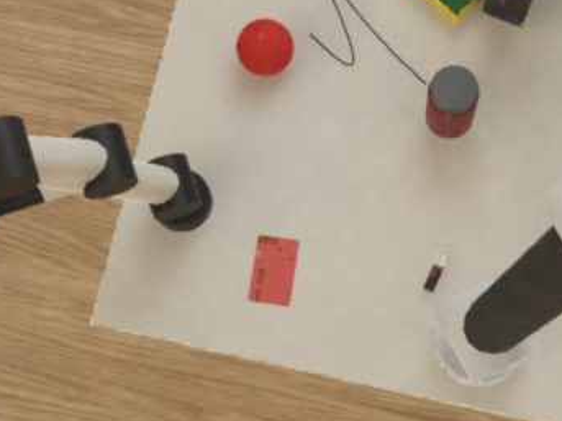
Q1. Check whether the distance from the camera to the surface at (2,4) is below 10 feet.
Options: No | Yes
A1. Yes

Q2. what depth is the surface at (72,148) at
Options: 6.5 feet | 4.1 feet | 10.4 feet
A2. 4.1 feet

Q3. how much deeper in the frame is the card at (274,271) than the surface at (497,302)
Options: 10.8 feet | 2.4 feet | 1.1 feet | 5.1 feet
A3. 1.1 feet

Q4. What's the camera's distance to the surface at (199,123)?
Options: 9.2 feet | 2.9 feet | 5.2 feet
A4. 5.2 feet

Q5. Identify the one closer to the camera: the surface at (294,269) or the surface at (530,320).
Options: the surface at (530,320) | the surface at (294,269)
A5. the surface at (530,320)

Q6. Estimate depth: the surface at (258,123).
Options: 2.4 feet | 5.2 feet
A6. 5.2 feet

